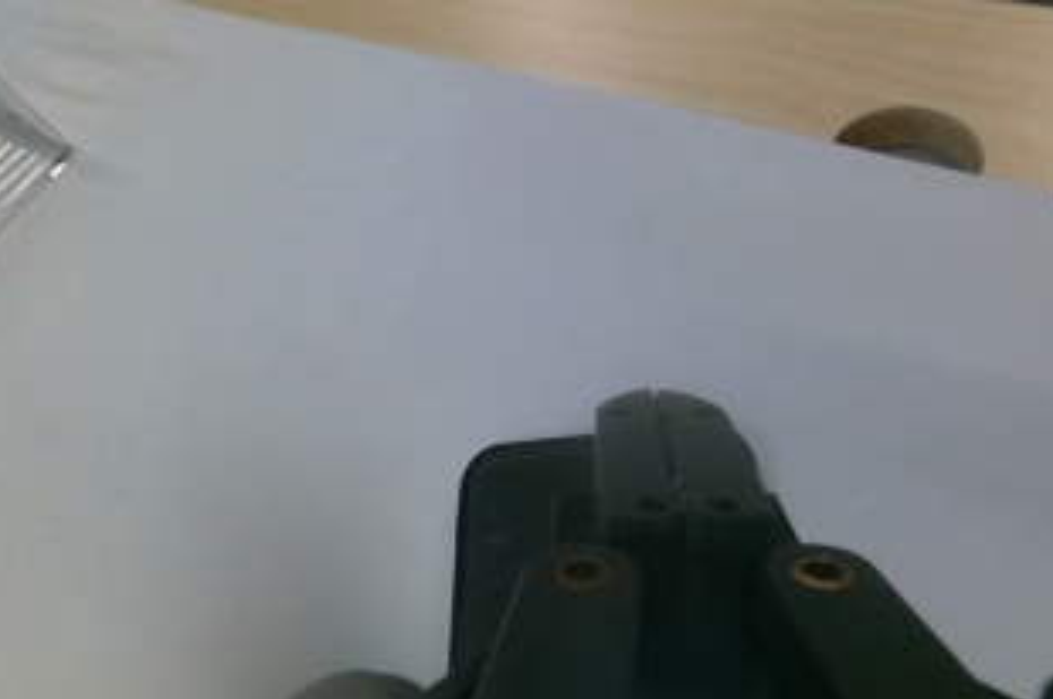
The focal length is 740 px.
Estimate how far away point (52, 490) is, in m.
0.237
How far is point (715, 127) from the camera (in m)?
0.247
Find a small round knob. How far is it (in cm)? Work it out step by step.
Location: (908, 140)
Edge pixels: (854, 119), (980, 147)
Size in pixels = sqrt((980 - 854)^2 + (147 - 119)^2) = 129 px
Actual size: about 4.3 cm
Distance = focal length * actual size / size in pixels = 740 * 4.3 / 129 = 24.7 cm
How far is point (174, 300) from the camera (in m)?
0.264
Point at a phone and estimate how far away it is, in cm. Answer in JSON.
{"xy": [507, 510], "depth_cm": 19.4}
